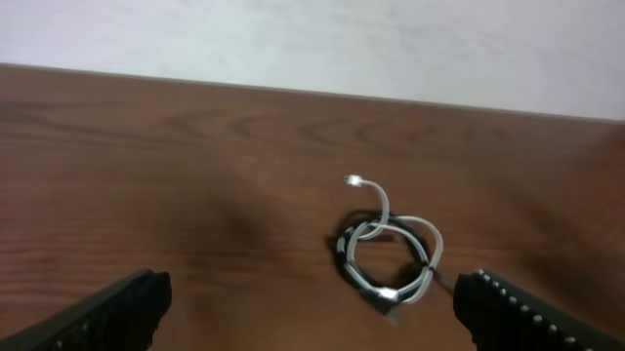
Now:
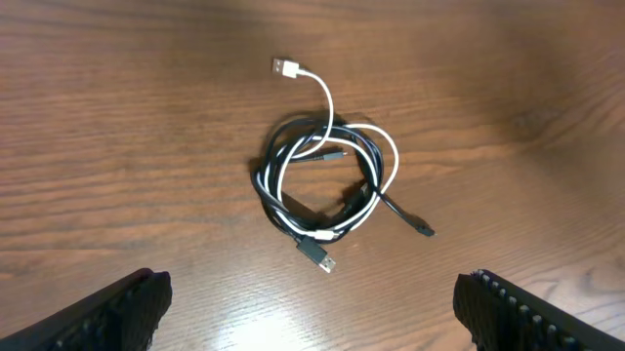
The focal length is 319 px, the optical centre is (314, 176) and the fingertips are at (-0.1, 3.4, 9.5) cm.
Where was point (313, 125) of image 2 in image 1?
[373, 216]
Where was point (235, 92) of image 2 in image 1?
[315, 194]
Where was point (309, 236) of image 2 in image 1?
[377, 291]
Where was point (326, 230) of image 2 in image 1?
[390, 289]
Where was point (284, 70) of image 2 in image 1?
[350, 180]
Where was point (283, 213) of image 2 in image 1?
[357, 271]
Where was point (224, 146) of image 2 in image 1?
[307, 225]
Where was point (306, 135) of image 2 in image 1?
[367, 221]
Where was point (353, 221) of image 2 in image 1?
[411, 287]
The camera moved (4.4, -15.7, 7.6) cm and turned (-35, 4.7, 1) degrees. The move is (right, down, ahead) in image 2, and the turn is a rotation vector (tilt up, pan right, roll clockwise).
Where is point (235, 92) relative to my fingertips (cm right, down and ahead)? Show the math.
Match in image 1: (315, 194)
Lens distortion: small
Corrected for the turn = (315, 194) rotated by (35, -4.7, -1) degrees = (284, -22)
Parallax in y = -22 - 92 = -114 px
Pixels from centre = -22 - 176 = -198 px
Depth = (focal length * move down - pixels from centre * move ahead) / parallax = (319 * (-15.7) - (-198) * 7.6) / (-114) = (-5008.3 - (-1504.8)) / (-114) = -3503.5 / (-114) = 30.7 cm
Right of the camera = (x - centre x) * depth / focal length = (235 - 314) * 30.7 / 319 = -7.6 cm
Down from the camera = (y - centre y) * depth / focal length = (92 - 176) * 30.7 / 319 = -8.1 cm
From the fingertips = (right, down, depth) - fingertips = (-7.6, -8.1, 30.7) - (-0.1, 3.4, 9.5) = (-7.5, -11.5, 21.2) cm
Would closing now pinch that exact spot? no
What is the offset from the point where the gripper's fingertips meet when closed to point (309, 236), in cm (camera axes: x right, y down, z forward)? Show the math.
Match in image 1: (377, 291)
Lens distortion: small
Corrected for the turn = (377, 291) rotated by (35, -4.7, -1) degrees = (348, 88)
Parallax in y = 88 - 236 = -148 px
Pixels from centre = 88 - 176 = -88 px
Depth = (focal length * move down - pixels from centre * move ahead) / parallax = (319 * (-15.7) - (-88) * 7.6) / (-148) = (-5008.3 - (-668.8)) / (-148) = -4339.5 / (-148) = 29.3 cm
Right of the camera = (x - centre x) * depth / focal length = (309 - 314) * 29.3 / 319 = -0.5 cm
Down from the camera = (y - centre y) * depth / focal length = (236 - 176) * 29.3 / 319 = 5.5 cm
From the fingertips = (right, down, depth) - fingertips = (-0.5, 5.5, 29.3) - (-0.1, 3.4, 9.5) = (-0.4, 2.1, 19.8) cm
Would closing now pinch that exact spot? no
